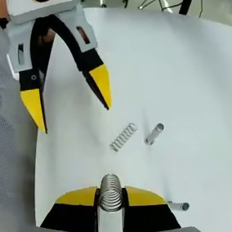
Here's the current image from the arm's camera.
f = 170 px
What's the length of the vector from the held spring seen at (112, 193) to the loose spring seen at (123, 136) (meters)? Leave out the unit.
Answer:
0.172
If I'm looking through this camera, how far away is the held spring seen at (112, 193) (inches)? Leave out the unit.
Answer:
4.3
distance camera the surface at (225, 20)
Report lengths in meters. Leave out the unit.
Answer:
2.147
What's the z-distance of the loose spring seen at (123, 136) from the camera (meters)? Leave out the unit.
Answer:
0.279
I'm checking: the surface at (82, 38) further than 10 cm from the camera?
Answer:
Yes
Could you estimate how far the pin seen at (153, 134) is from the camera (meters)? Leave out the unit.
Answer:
0.245
